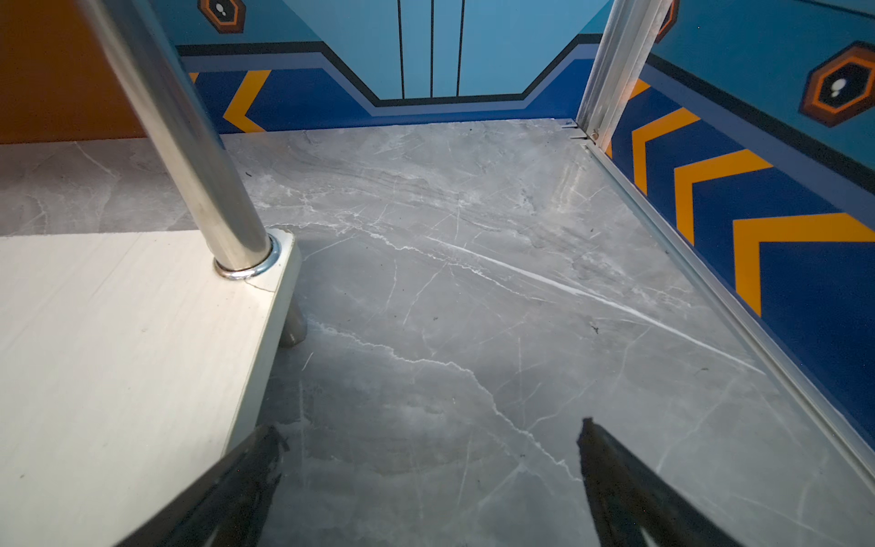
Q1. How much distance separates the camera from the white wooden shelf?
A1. 4.6 in

